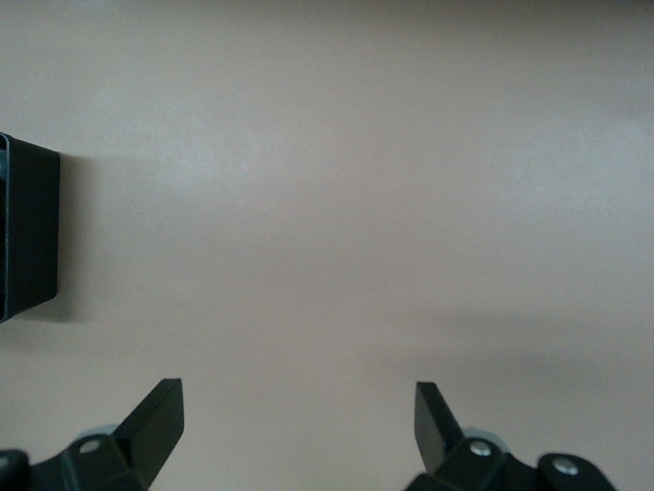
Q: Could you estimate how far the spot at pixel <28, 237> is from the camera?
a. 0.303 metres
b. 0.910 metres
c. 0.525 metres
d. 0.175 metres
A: c
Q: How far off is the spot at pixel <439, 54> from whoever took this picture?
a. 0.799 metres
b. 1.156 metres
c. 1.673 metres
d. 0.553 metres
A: d
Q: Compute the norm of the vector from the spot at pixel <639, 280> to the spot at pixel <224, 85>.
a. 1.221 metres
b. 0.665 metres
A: b
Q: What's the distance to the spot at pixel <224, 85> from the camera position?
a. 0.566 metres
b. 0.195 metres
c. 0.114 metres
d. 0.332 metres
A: a
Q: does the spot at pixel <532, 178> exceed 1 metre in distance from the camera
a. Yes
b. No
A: b
